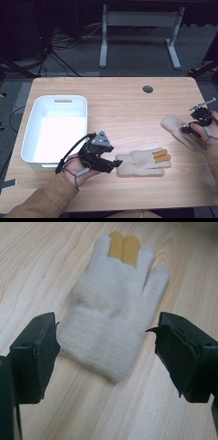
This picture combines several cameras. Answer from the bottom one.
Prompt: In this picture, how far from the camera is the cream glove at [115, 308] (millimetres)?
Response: Around 220 mm.

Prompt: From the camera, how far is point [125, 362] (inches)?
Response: The depth is 7.4 in.

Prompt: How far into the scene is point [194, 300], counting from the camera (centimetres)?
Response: I'd say 25.3 cm.

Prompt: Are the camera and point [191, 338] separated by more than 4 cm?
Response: yes

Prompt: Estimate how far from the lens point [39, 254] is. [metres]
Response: It's 0.237 m away.

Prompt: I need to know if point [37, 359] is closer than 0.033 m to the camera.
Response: no

